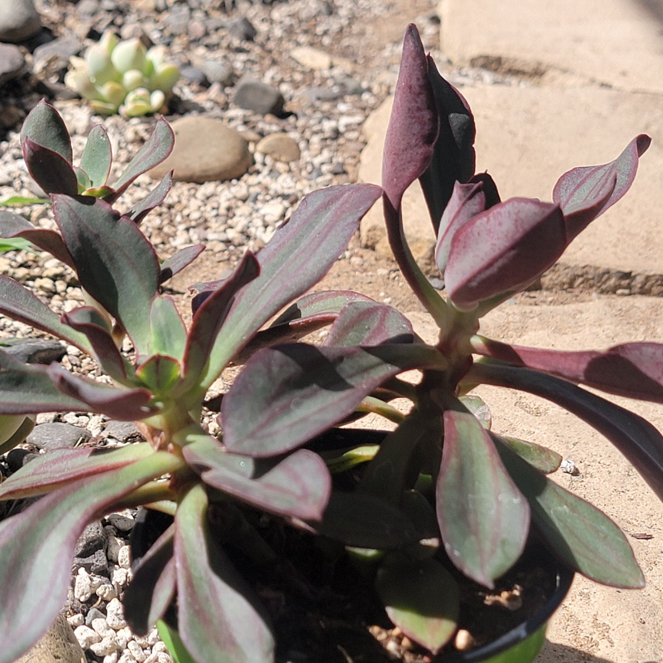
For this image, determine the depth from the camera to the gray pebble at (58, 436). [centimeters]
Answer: 52.2 centimeters
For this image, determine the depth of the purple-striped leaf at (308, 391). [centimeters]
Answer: 32.5 centimeters
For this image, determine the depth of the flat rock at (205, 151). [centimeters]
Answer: 79.9 centimeters
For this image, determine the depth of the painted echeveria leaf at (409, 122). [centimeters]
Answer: 35.2 centimeters
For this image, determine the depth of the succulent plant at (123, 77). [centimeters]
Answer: 87.1 centimeters
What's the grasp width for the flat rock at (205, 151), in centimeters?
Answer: 4.3 centimeters
